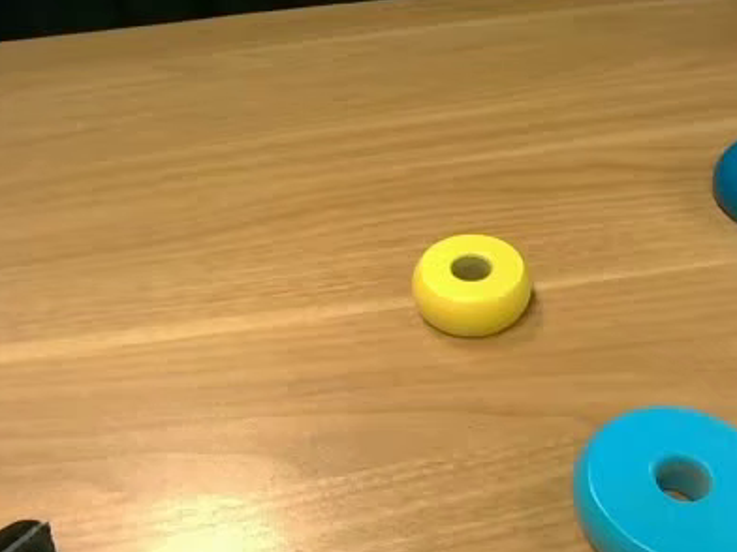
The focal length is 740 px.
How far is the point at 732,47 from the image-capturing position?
0.472 m

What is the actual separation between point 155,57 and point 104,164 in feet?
0.470

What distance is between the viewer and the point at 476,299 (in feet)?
0.930

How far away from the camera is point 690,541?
19.8 centimetres

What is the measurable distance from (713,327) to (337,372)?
150mm

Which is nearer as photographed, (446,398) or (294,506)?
(294,506)

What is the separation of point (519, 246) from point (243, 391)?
14.0 cm

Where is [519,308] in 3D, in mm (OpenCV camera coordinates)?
(60, 13, 290)

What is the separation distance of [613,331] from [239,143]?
24.2 centimetres

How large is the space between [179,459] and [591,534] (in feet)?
0.466

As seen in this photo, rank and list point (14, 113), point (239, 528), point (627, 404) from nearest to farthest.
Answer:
point (239, 528) < point (627, 404) < point (14, 113)

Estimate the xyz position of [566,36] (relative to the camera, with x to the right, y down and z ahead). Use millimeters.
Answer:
(136, -164, 504)

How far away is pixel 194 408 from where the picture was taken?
27.9cm

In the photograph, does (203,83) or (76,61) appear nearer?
(203,83)

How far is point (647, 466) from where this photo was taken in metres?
0.218

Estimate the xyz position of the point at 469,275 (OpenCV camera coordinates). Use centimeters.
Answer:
(4.2, 0.0, 30.4)

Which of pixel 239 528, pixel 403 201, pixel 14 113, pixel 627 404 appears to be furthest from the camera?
pixel 14 113

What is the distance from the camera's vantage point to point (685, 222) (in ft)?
1.111

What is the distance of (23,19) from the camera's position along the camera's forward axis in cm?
61.0

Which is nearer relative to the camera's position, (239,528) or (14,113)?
(239,528)

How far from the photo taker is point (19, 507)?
0.251m

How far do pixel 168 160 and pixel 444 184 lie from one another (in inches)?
6.22

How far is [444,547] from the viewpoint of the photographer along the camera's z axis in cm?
22.5
